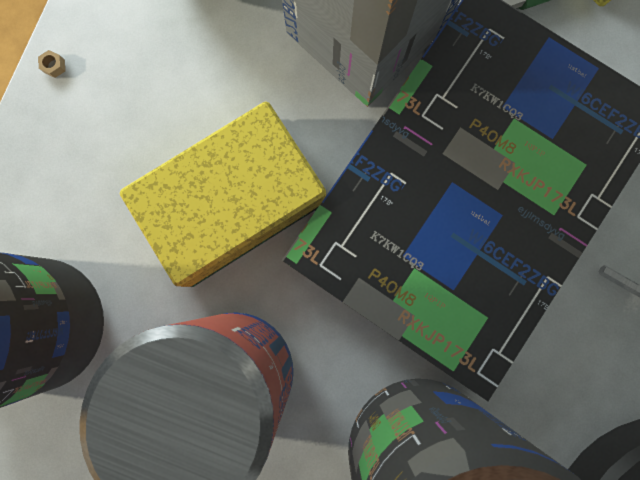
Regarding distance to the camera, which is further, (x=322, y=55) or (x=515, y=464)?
(x=322, y=55)

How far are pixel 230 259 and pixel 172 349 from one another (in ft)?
0.37

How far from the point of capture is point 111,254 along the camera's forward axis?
298 millimetres

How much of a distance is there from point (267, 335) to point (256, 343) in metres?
0.04

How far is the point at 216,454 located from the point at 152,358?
3.8cm

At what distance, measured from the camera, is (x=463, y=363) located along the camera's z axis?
268 mm

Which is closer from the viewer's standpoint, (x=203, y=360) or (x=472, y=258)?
(x=203, y=360)

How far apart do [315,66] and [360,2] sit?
0.320 ft

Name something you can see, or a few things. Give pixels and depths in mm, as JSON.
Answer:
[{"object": "sponge", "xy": [224, 196], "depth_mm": 270}, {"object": "can", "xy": [188, 402], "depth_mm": 170}]

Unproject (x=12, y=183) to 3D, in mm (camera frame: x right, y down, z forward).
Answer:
(-182, -34, 303)

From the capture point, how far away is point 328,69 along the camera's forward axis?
306 millimetres

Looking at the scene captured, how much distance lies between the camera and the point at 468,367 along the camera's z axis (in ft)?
0.88

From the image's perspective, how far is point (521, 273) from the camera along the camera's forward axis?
0.895ft

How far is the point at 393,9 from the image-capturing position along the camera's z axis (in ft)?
0.67

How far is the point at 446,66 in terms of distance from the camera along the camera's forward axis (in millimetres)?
285

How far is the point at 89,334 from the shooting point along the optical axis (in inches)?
10.89

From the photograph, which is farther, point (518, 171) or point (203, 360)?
point (518, 171)

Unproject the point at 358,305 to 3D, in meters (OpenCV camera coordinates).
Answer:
(0.020, 0.035, 0.272)
